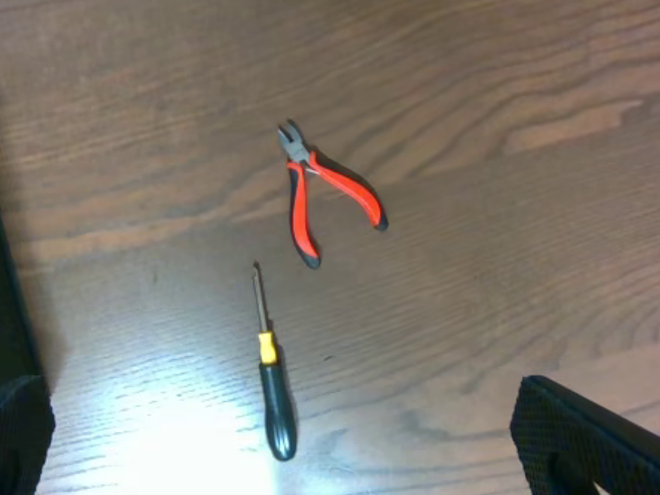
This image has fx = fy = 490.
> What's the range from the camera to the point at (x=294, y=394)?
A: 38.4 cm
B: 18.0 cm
A
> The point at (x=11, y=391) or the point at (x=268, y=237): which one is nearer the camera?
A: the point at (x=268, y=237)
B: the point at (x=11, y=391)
B
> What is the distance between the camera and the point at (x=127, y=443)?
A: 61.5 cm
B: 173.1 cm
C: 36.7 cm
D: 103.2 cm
C
